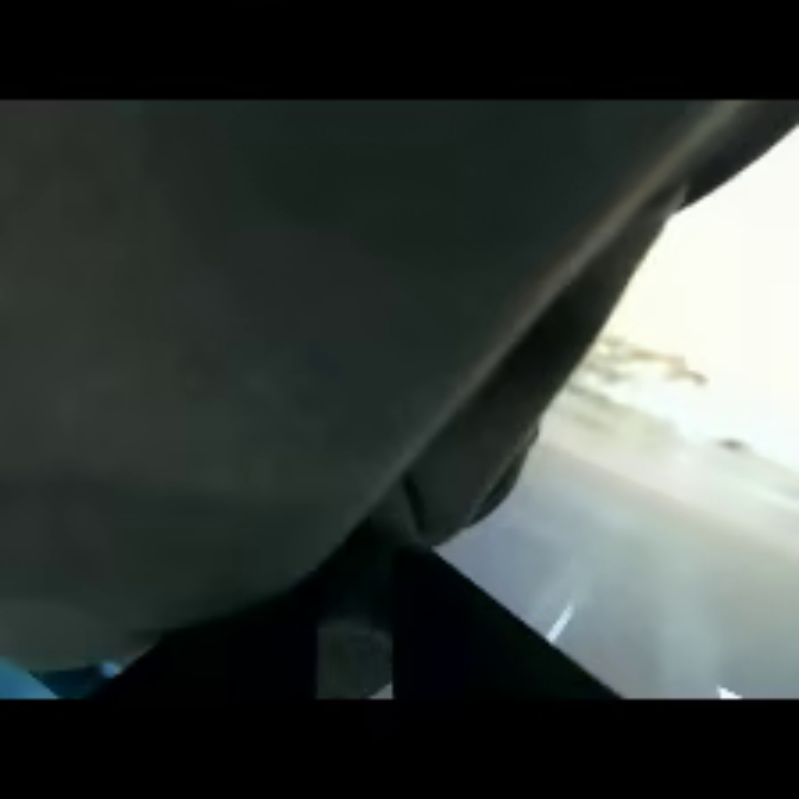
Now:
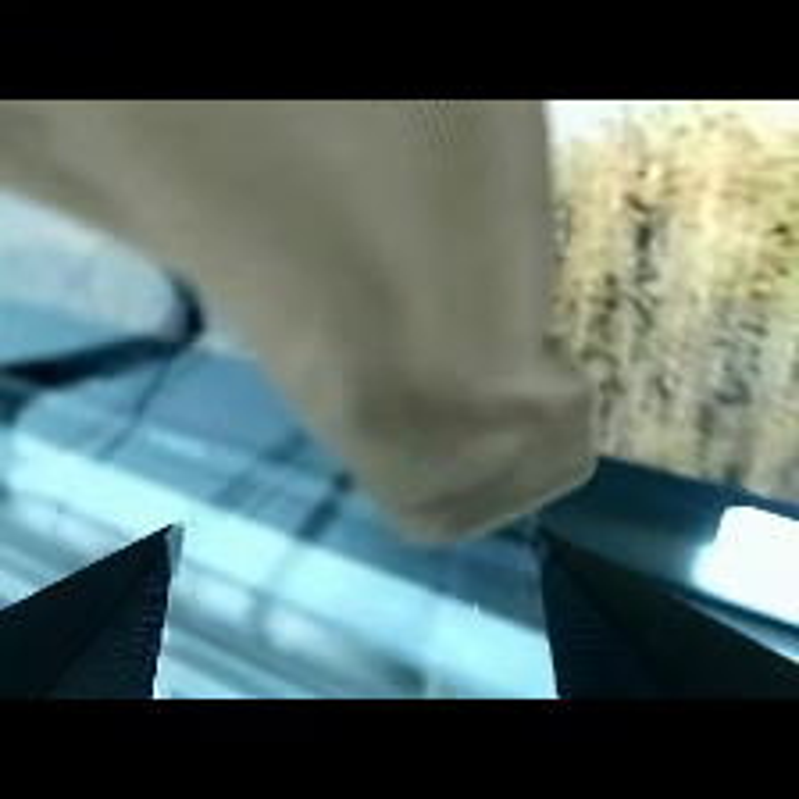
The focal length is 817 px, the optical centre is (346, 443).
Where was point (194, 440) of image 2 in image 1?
out of view
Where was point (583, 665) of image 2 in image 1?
on the gripper
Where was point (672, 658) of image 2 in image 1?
on the gripper
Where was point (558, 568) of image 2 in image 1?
on the gripper
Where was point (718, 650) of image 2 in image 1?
on the gripper
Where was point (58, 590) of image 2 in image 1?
on the gripper
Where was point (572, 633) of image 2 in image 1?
on the gripper
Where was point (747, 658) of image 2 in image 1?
on the gripper
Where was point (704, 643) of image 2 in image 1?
on the gripper
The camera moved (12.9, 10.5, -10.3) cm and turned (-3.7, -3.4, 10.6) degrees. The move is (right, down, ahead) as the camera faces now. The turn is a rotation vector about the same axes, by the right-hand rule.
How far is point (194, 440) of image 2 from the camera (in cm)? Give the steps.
Same point in image 1: out of view, so can't triangulate
Depth ~ 33.9 cm
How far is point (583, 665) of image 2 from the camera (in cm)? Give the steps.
Same point in image 1: it moves with the camera, so can't triangulate
Depth ~ 16.5 cm
